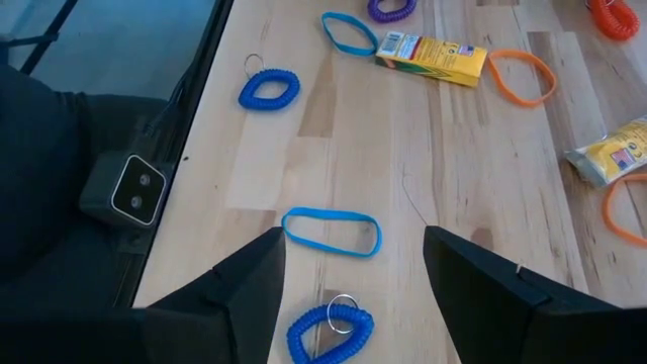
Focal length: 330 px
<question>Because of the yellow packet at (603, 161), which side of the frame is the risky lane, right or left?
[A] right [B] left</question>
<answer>A</answer>
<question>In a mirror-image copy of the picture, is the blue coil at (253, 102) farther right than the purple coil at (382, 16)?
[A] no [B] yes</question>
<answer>B</answer>
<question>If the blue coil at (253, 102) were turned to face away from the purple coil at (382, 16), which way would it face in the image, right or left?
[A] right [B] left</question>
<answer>B</answer>
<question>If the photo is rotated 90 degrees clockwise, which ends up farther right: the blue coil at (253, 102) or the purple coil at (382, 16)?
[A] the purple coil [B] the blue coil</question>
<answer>A</answer>
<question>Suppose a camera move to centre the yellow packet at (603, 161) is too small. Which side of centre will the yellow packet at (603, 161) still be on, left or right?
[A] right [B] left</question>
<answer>A</answer>
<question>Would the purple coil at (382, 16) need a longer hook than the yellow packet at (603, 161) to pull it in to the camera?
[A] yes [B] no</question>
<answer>A</answer>
